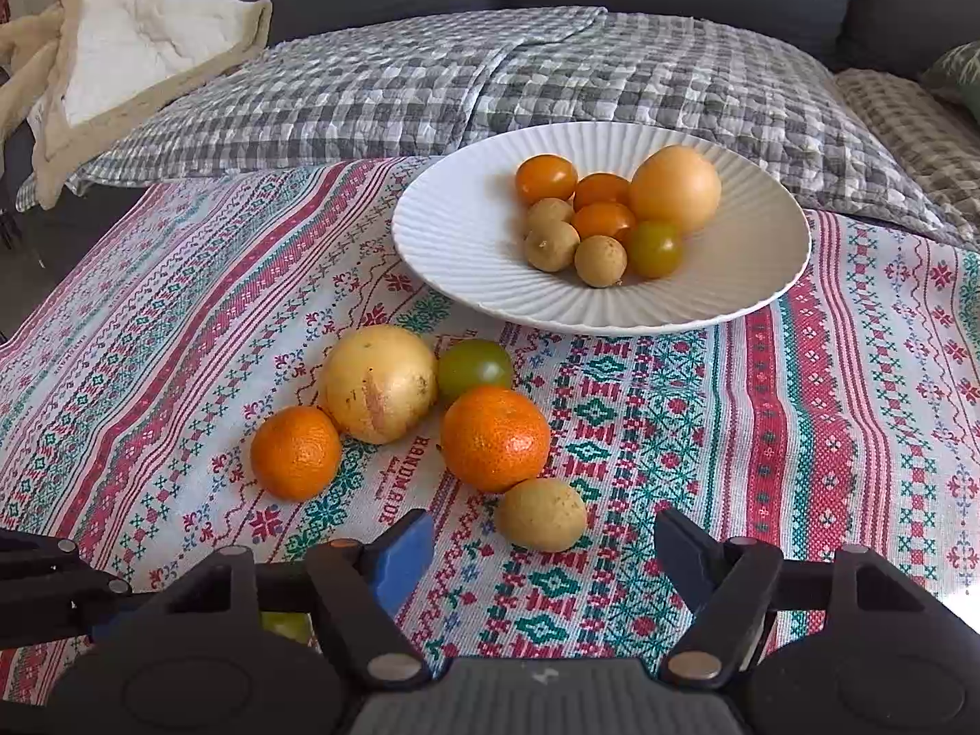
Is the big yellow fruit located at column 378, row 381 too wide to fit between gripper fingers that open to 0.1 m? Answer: no
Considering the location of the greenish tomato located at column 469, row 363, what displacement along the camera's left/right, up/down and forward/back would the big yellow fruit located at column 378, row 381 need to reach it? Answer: 0.032 m right / 0.007 m up / 0.012 m forward
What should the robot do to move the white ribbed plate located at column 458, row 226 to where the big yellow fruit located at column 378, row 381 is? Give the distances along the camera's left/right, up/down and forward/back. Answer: 0.016 m left / 0.084 m down / 0.074 m back
